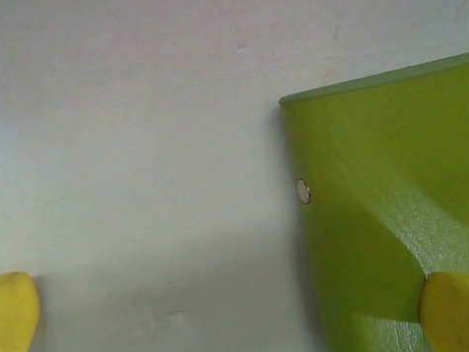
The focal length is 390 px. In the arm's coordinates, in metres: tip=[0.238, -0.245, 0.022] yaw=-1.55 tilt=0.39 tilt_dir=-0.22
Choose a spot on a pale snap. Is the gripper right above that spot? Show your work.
Pale snap: at (303, 193)
Going straight down, the gripper lands at: (226, 277)
Error right in the image ≈ 0.017 m
Error up in the image ≈ 0.025 m
Image right, in the arm's axes = (cos(yaw), sin(yaw)) = (cos(-1.55), sin(-1.55)) = (0.021, -1.000)
Image up, in the arm's axes = (-sin(yaw), cos(yaw)) = (1.000, 0.021)
Move = error right × image right + error up × image up = 0.017 × (0.021, -1.000) + 0.025 × (1.000, 0.021) = (0.025, -0.016) m
New position = tip + move = (0.238, -0.245) + (0.025, -0.016) = (0.263, -0.261) m
Distance to move = √(0.025² + (-0.016)²) = 0.030 m
Lined up (within 0.02 m)? 0.030 ≥ 0.02, so no
